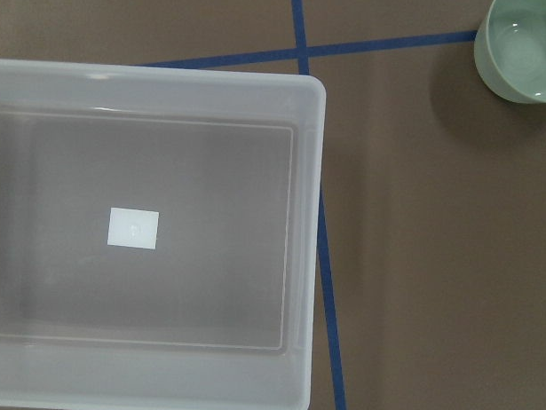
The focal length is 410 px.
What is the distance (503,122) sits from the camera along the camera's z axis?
0.393 m

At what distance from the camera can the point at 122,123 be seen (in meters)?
0.385

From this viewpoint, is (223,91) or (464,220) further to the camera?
(464,220)

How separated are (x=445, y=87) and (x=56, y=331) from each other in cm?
42.9

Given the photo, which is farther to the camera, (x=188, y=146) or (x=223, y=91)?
(x=188, y=146)

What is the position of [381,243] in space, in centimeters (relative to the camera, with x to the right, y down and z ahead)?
(10.1, 3.6, 38.7)

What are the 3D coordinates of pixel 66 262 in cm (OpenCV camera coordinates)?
(-19.1, 5.3, 37.9)

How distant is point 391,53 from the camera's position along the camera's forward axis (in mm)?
392

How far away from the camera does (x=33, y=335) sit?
379mm

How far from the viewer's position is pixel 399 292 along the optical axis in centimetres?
38.6

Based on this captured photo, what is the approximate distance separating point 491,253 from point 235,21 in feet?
1.066

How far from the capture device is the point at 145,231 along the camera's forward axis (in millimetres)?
383

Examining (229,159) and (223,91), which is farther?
(229,159)

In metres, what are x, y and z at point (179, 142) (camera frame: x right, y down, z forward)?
(-0.087, -0.058, 0.386)

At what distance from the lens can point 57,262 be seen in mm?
379

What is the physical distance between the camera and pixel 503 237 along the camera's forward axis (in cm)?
38.9

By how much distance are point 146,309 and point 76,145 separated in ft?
0.541

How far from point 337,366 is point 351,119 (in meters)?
0.231

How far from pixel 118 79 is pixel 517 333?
1.353ft

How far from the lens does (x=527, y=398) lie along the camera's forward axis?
0.386 m

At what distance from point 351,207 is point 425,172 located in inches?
3.06
